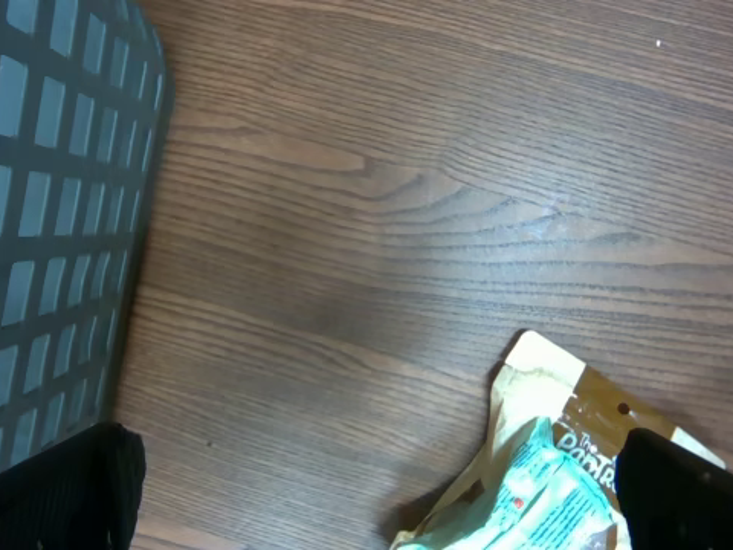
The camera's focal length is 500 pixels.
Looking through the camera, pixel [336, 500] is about 13.6 in away.
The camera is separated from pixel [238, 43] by 12.8 in.
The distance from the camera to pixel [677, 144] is 12.4 in.
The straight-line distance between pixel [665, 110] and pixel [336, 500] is 13.4 in.
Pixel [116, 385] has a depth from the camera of 13.6 in.
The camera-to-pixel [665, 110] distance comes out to 12.3 in.
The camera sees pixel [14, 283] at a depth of 7.9 in.
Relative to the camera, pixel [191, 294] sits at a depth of 13.3 in.
